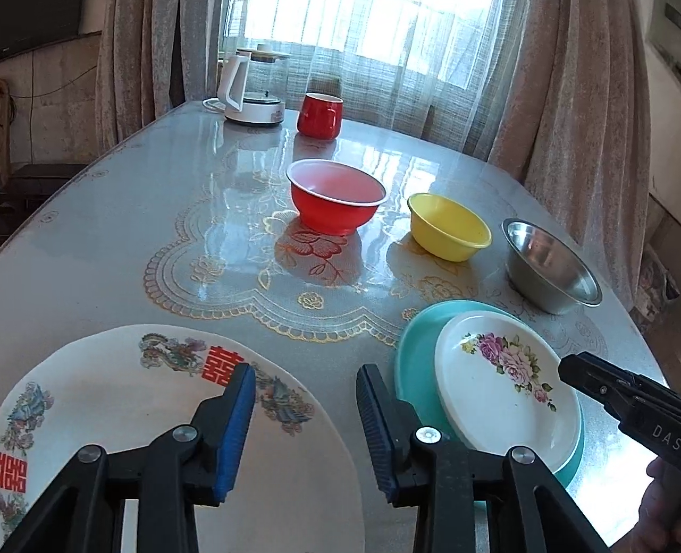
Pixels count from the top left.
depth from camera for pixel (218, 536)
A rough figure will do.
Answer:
roughly 12 cm
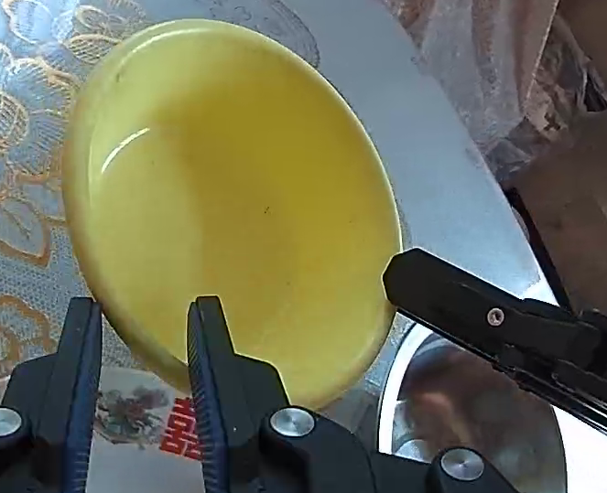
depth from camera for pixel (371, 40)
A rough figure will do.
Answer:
roughly 55 cm
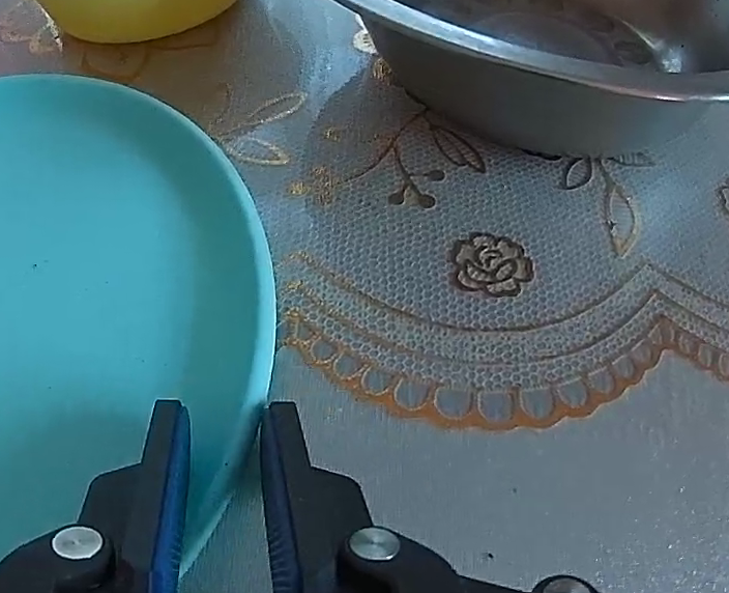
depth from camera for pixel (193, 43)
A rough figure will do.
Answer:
roughly 22 cm
